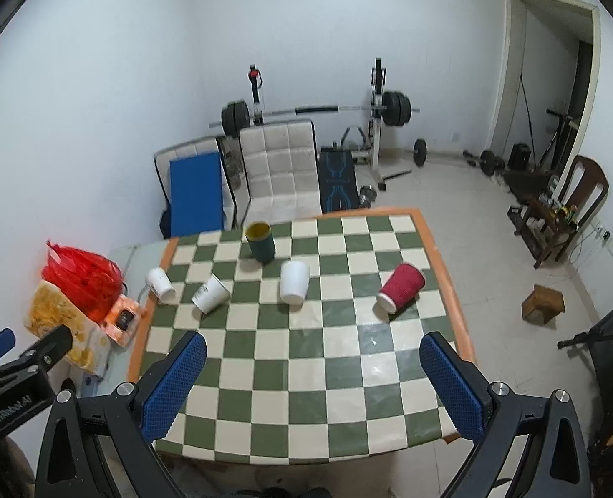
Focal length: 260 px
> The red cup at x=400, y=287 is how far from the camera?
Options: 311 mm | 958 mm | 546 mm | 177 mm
546 mm
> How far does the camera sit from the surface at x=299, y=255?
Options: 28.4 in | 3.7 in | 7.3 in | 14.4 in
28.4 in
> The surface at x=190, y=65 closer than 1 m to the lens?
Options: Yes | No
No
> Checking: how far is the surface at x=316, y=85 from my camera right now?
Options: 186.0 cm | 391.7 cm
186.0 cm
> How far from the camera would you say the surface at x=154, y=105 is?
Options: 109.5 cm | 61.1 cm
109.5 cm
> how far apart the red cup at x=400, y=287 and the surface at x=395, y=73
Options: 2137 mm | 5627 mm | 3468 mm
2137 mm
